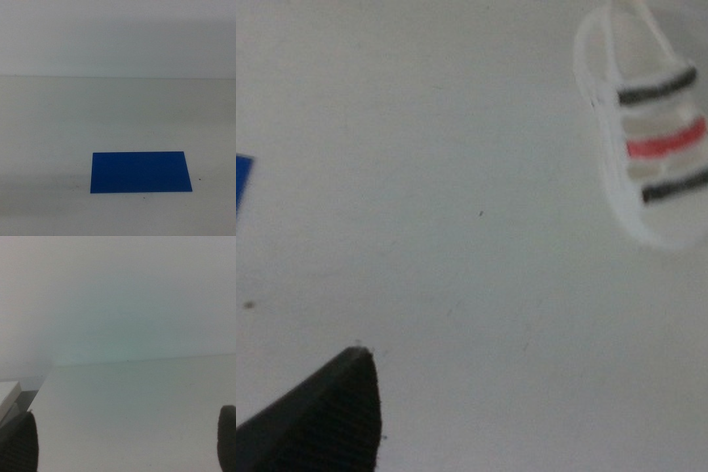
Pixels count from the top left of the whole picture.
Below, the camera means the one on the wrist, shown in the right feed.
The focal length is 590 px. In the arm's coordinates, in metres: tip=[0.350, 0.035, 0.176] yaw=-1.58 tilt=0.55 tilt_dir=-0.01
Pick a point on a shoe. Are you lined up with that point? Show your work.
Shoe: pixel (652, 146)
Spot straight below the gripper: (538, 368)
Error right in the picture ≈ 0.051 m
Error up in the picture ≈ 0.103 m
Picture right, in the arm's axes = (cos(yaw), sin(yaw)) = (cos(-1.58), sin(-1.58)) = (-0.009, -1.000)
Picture up, in the arm's axes = (-sin(yaw), cos(yaw)) = (1.000, -0.009)
Move = error right × picture right + error up × picture up = 0.051 × (-0.009, -1.000) + 0.103 × (1.000, -0.009) = (0.103, -0.052) m
Target = tip + move = (0.350, 0.035) + (0.103, -0.052) = (0.453, -0.017) m
Length of the move = √(0.103² + (-0.052)²) = 0.115 m
Lined up (within 0.02 m)? 0.115 ≥ 0.02, so no
